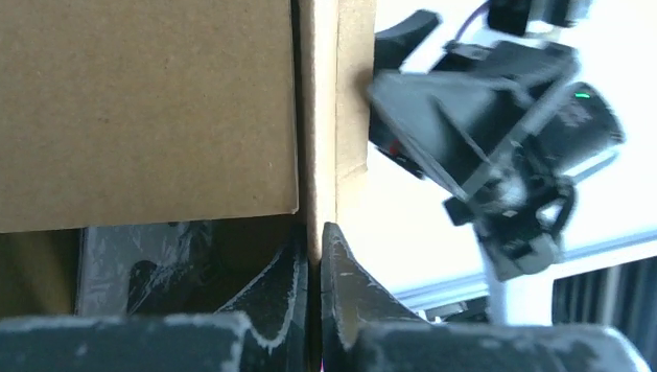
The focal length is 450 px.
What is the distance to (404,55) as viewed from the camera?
302 millimetres

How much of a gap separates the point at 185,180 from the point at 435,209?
69.6 centimetres

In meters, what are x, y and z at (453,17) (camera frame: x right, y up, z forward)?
(0.182, 0.245, 0.652)

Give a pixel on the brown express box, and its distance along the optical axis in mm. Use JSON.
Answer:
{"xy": [80, 80], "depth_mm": 97}

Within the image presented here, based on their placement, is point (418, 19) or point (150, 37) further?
point (418, 19)

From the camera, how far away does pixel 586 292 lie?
10.941 ft

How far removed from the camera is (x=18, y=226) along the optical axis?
10.9 cm

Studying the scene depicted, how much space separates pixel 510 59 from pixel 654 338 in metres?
3.174

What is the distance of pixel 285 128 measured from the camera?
4.14 inches

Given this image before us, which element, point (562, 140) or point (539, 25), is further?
point (562, 140)

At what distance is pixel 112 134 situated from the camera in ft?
0.335

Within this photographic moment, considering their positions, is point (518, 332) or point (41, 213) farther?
point (41, 213)

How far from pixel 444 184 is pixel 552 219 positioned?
0.531ft

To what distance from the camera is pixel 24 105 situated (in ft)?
0.321

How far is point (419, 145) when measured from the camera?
0.217 metres

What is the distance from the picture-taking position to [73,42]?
3.66 inches

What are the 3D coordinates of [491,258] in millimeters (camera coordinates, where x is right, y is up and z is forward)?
(136, -61, 382)

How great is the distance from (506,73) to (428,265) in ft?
2.032
